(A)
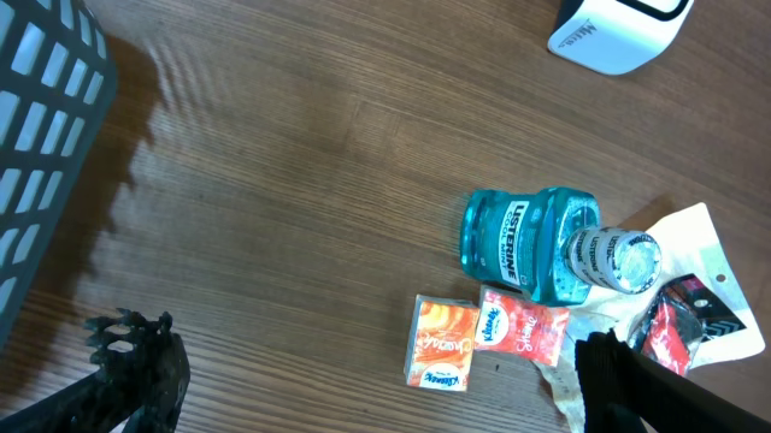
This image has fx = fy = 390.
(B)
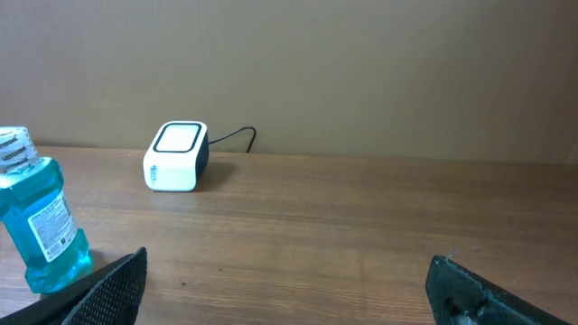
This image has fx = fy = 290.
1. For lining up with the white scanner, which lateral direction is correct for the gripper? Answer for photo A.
right
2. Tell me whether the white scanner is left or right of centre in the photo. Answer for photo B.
left
